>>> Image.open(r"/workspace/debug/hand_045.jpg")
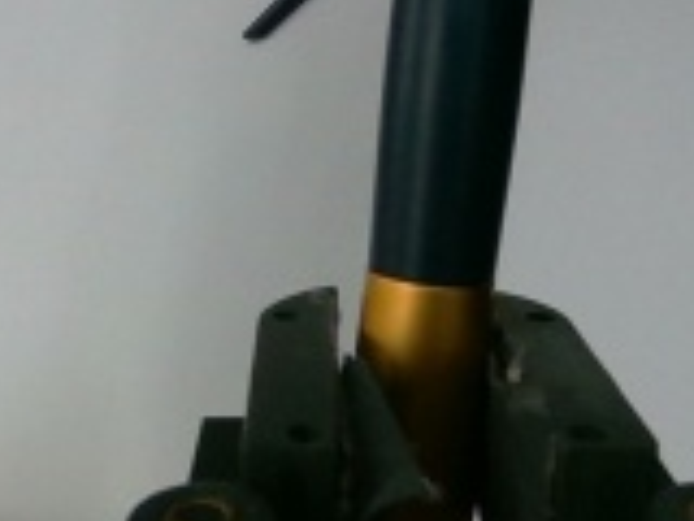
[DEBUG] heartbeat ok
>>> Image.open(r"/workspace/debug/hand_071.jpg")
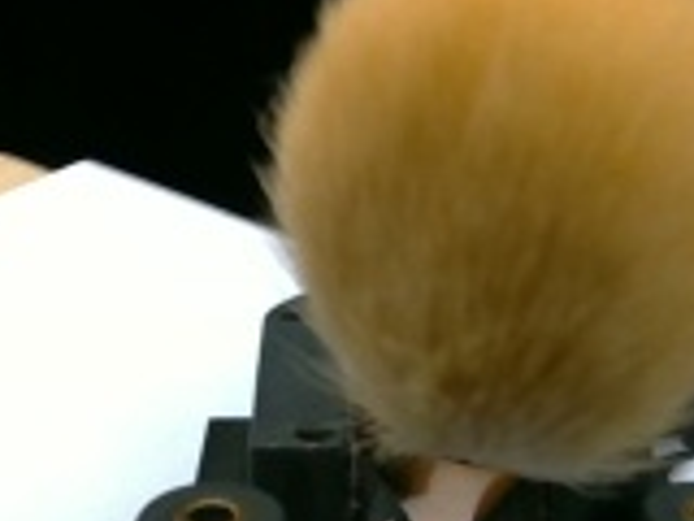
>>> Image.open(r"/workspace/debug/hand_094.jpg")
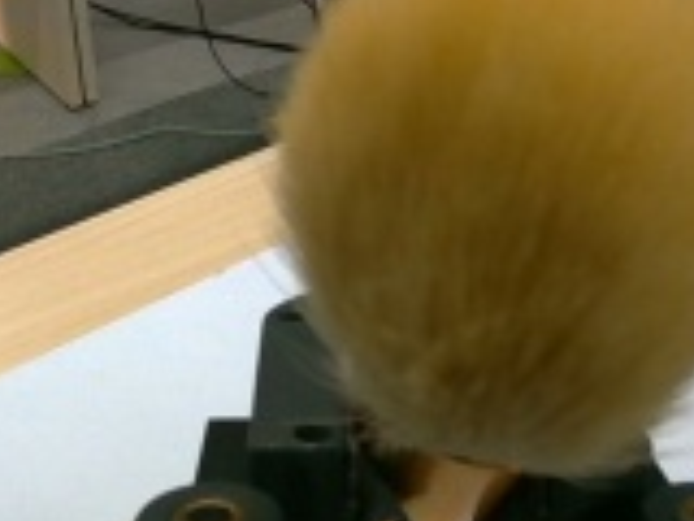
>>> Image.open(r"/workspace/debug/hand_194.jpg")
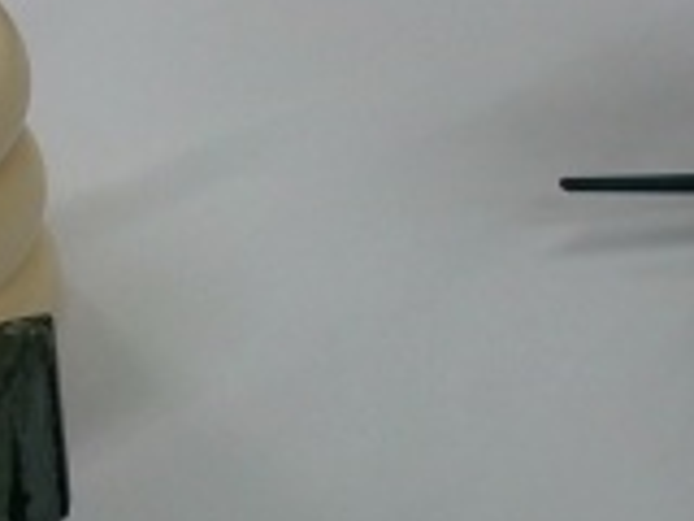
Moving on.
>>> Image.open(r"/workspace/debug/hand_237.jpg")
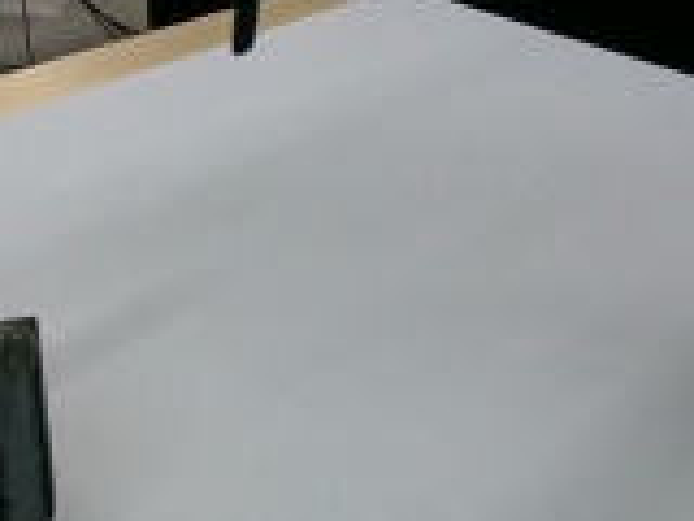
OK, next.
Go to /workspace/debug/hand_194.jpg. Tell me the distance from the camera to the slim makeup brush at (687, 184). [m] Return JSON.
{"result_m": 0.341}
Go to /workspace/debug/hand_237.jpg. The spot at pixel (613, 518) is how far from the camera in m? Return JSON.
{"result_m": 0.287}
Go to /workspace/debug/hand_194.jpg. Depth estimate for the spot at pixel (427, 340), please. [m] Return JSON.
{"result_m": 0.290}
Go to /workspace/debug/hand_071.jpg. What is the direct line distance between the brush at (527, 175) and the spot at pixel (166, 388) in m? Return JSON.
{"result_m": 0.431}
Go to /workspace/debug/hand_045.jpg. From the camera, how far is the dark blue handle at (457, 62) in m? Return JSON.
{"result_m": 0.079}
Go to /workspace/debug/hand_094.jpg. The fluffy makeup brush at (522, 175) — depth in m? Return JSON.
{"result_m": 0.056}
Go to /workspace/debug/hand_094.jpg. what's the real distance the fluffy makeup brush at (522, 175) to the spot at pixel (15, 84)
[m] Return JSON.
{"result_m": 1.964}
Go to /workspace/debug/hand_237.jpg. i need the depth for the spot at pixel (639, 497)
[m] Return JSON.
{"result_m": 0.295}
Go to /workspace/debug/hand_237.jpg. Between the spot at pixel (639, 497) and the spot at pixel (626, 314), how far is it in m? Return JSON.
{"result_m": 0.100}
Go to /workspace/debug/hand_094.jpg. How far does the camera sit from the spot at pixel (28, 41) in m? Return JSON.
{"result_m": 1.850}
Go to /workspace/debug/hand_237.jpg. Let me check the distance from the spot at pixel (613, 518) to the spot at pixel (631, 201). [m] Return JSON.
{"result_m": 0.208}
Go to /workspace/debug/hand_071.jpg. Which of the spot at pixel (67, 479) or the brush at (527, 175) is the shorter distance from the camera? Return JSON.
{"result": "brush at (527, 175)"}
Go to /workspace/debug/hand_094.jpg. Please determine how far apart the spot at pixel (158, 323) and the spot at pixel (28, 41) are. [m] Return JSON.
{"result_m": 1.596}
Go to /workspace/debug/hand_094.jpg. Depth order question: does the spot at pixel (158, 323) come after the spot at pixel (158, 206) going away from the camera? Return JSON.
{"result": false}
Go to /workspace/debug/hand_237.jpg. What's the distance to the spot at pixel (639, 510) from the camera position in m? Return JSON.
{"result_m": 0.291}
